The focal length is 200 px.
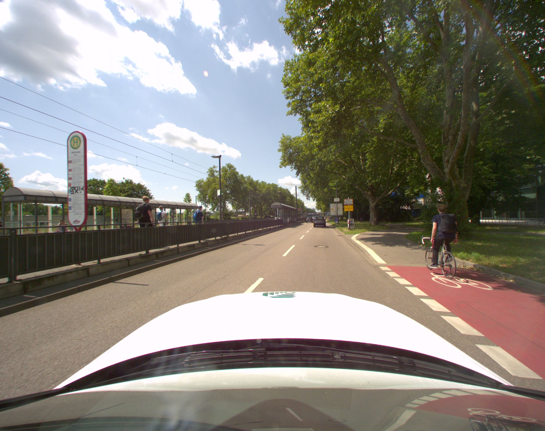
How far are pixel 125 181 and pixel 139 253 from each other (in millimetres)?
76027

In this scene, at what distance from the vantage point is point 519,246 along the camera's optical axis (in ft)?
25.2

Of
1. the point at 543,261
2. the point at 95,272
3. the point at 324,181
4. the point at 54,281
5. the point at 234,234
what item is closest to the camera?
the point at 54,281

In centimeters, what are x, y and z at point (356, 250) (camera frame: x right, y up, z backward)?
(377, -167, -958)

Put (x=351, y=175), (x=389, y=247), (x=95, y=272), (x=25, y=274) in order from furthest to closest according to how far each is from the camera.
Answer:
1. (x=351, y=175)
2. (x=389, y=247)
3. (x=95, y=272)
4. (x=25, y=274)

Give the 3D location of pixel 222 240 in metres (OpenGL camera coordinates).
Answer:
(-2.91, -1.40, -10.99)

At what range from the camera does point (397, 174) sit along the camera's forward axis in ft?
91.9

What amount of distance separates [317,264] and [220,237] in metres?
6.57

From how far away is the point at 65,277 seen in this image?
429 cm

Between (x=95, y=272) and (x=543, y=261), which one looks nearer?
(x=95, y=272)

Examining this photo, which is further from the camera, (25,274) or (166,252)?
(166,252)

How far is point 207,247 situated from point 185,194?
1941 inches

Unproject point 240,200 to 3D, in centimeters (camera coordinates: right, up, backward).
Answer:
(-1213, 449, -6819)

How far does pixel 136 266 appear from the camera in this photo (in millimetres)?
5800

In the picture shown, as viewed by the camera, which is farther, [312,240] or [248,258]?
[312,240]

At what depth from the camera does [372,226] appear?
25.7 meters

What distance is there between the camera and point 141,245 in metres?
6.25

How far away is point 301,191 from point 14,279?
63639 mm

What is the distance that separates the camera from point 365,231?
19.5 m

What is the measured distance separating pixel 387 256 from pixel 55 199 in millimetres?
19004

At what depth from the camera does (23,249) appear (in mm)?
3834

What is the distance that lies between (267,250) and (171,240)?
3.94m

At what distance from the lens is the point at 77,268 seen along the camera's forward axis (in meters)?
4.61
